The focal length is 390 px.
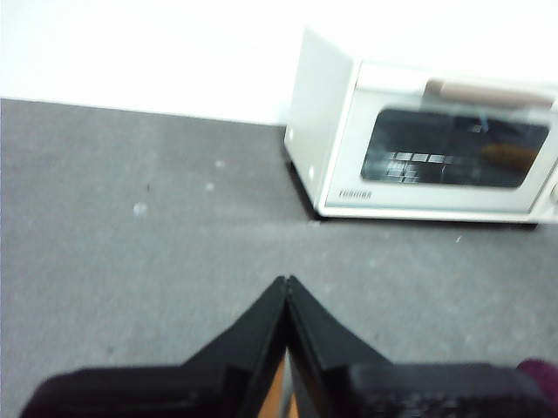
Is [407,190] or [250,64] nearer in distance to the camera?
[407,190]

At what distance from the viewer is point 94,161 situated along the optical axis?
1.748 ft

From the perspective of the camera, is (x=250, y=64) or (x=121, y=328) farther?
(x=250, y=64)

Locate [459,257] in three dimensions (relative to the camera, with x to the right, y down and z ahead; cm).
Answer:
(20.8, 5.7, 47.7)

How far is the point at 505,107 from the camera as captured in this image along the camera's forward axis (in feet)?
1.395

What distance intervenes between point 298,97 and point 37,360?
0.428 meters

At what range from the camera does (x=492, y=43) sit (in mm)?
786

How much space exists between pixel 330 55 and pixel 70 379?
43.8cm

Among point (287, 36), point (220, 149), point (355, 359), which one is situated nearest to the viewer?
point (355, 359)

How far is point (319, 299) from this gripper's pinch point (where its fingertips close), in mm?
261

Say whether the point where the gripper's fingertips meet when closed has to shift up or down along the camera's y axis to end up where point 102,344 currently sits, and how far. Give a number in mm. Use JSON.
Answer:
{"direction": "down", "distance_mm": 71}

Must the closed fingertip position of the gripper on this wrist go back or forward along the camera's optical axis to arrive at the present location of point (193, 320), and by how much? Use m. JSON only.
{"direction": "forward", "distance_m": 0.207}

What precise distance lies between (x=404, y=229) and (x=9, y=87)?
672mm

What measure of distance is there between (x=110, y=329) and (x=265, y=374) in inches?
10.40

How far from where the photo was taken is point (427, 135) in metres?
0.436

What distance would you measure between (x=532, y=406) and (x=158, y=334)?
0.301 meters

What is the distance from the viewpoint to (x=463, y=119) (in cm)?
43.2

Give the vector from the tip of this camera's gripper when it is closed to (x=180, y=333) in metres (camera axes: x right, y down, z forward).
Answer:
(-0.085, 0.070, 0.193)

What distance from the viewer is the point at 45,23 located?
621 mm

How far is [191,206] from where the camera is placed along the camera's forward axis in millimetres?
476

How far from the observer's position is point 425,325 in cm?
37.1

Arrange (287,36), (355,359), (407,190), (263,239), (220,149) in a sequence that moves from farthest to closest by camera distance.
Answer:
(287,36) → (220,149) → (407,190) → (263,239) → (355,359)

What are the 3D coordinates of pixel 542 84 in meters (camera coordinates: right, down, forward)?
(0.272, -0.132, 0.420)

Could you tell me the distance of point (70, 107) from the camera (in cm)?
67.8

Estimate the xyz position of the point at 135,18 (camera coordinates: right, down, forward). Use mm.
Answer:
(-243, -309, 644)

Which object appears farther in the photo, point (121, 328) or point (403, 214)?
point (403, 214)

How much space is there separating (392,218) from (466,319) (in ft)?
0.568
